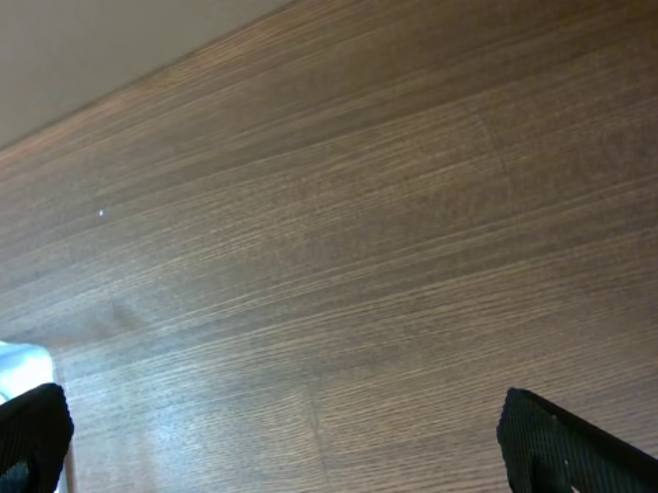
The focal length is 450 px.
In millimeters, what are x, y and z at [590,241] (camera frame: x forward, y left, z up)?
(291, -160, 3)

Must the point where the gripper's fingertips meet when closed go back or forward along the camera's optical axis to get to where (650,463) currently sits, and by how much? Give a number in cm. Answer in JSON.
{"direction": "back", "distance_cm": 2.6}

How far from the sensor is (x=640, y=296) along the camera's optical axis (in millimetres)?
280

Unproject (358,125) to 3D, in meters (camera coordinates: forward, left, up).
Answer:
(0.334, -0.021, 0.090)

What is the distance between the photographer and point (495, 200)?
30.6 cm

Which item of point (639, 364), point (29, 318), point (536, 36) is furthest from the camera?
point (29, 318)

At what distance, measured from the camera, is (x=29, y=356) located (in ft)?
1.126

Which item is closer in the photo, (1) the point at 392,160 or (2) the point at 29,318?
(1) the point at 392,160

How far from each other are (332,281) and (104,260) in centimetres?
19.0

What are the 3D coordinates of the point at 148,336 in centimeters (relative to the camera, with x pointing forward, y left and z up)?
(33.0, 13.9, -6.9)

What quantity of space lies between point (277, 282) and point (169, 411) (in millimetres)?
124

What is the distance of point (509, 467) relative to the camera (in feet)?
0.319

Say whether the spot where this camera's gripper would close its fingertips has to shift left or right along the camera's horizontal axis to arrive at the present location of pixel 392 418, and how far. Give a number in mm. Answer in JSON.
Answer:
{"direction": "right", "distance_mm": 50}

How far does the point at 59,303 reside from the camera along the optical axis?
0.350 metres

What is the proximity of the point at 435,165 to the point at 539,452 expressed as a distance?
0.831 feet

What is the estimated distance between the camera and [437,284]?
0.301 meters

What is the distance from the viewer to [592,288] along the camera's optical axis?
0.285 metres

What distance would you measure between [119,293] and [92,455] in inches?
4.86

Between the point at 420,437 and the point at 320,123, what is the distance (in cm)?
22.9

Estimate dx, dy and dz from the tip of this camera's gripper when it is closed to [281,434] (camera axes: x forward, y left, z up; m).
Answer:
(0.205, 0.022, -0.093)

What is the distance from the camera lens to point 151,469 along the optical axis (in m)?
0.310

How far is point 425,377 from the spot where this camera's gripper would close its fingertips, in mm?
215

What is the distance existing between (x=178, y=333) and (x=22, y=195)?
0.209 m

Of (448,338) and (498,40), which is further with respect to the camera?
(498,40)

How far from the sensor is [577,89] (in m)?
0.311

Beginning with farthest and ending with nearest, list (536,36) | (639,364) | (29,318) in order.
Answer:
1. (29,318)
2. (536,36)
3. (639,364)

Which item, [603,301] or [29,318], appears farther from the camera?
[29,318]
